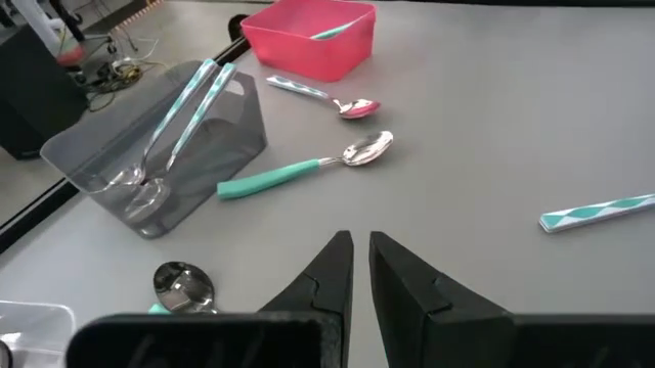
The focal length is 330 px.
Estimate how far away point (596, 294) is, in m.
0.23
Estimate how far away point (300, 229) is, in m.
0.31
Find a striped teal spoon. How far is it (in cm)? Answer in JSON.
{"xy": [560, 220], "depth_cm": 26.6}
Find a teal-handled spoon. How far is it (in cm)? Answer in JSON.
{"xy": [369, 147], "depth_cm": 35.2}
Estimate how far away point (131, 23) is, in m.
3.44
